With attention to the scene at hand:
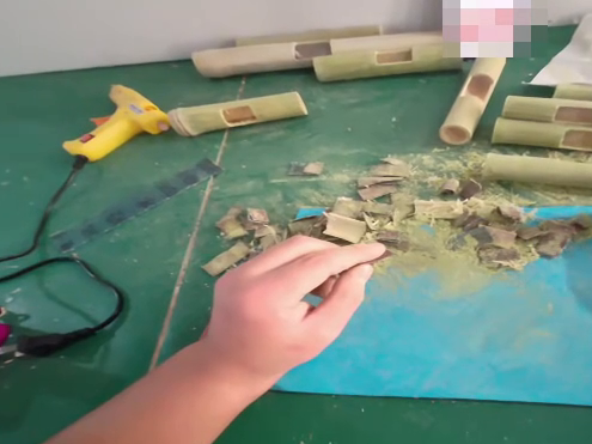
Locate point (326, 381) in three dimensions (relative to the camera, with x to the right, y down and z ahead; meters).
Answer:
(0.018, 0.149, 0.259)

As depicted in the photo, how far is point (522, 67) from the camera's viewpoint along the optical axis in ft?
1.412

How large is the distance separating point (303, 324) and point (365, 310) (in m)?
0.091

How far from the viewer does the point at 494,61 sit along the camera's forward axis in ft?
1.360

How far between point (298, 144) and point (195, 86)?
201 millimetres

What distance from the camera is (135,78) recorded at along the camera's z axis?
62.9 cm

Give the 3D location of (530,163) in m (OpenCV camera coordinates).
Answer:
(0.192, -0.068, 0.304)

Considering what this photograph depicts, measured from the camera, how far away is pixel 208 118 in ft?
1.568

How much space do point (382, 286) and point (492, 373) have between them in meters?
0.120

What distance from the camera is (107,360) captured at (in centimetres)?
34.1

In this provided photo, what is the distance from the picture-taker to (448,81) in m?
0.452

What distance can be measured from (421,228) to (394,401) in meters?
0.182

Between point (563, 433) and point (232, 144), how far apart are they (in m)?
0.457

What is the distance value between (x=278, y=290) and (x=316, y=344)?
0.050 metres

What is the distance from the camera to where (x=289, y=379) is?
0.885 ft

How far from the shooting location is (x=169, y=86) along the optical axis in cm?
59.4

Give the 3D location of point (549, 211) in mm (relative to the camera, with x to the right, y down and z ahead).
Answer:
(208, -16, 292)

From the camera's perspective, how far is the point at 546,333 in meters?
0.226
